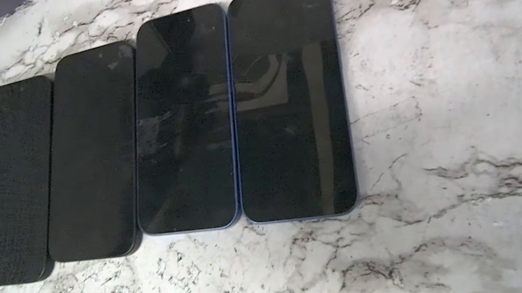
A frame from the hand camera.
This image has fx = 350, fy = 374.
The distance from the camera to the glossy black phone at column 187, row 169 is 22.8 centimeters.
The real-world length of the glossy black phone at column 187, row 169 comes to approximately 14.5 centimeters.
